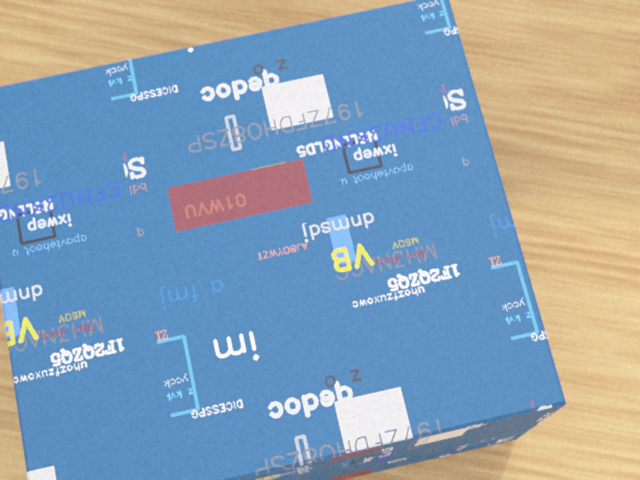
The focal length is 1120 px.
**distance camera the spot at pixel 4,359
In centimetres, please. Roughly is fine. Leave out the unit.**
35

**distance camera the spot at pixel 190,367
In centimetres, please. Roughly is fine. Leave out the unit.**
27

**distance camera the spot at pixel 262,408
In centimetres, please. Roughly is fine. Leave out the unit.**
27

